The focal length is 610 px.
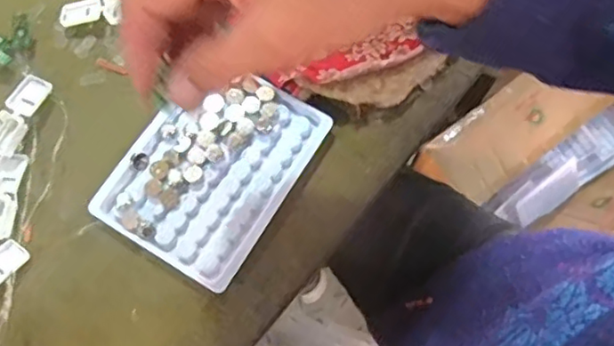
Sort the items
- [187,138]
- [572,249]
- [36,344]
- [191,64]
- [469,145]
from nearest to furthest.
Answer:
[191,64] < [36,344] < [187,138] < [572,249] < [469,145]

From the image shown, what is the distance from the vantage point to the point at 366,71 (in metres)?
0.39

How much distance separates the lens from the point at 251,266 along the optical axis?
363mm

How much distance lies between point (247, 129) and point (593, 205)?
2.694 ft

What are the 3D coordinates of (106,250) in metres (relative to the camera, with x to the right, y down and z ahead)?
(-0.119, 0.046, 0.362)

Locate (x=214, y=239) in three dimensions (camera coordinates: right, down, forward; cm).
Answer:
(-5.5, 4.0, 36.6)

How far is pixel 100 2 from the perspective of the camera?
412 millimetres

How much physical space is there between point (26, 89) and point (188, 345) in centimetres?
19.1

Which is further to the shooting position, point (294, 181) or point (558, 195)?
point (558, 195)

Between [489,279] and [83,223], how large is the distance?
0.32m

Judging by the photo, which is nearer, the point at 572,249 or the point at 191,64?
the point at 191,64

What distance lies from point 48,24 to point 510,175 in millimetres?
828

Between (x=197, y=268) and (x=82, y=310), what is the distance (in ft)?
0.23

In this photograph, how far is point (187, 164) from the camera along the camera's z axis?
375 millimetres

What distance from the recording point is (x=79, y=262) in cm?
35.9

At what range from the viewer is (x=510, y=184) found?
40.26 inches

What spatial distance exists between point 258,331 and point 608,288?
0.23 metres

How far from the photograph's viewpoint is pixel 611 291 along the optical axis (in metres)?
0.40

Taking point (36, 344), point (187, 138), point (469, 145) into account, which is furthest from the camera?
point (469, 145)

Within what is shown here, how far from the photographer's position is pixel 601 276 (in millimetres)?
414

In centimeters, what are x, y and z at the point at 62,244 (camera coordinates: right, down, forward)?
(-14.5, 4.2, 36.2)

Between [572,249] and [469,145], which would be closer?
[572,249]

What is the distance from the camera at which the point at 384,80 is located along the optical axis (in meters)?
0.39
